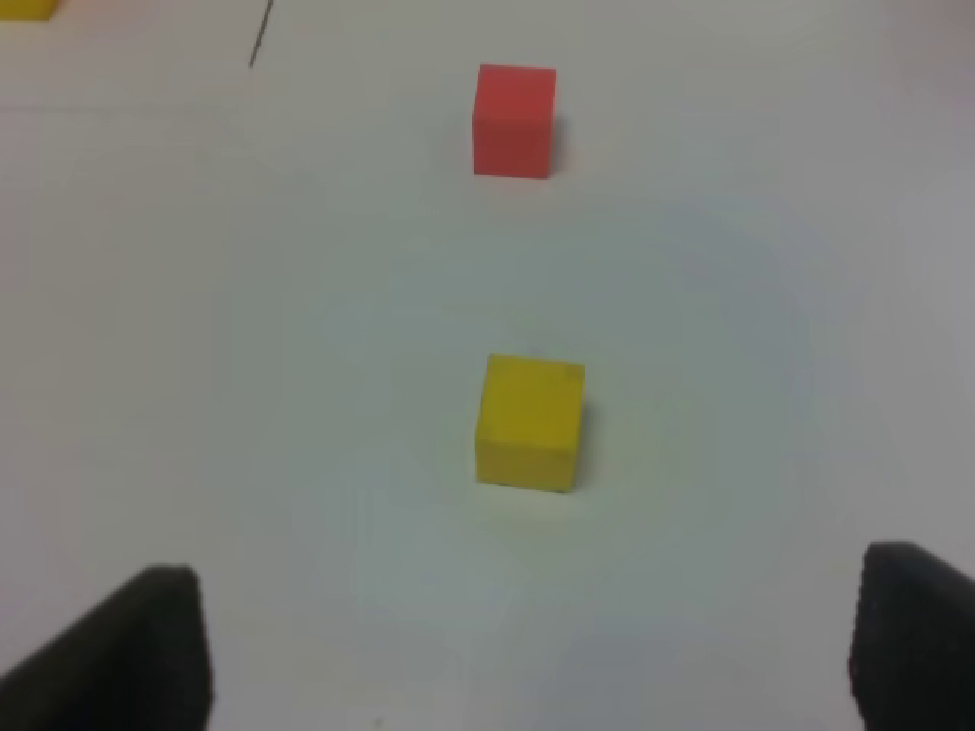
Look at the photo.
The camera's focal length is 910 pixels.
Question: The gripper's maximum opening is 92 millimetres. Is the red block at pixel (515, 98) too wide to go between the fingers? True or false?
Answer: False.

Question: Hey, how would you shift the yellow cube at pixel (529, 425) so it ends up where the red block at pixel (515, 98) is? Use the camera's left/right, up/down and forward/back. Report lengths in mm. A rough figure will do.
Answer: left by 2, up by 162, forward by 113

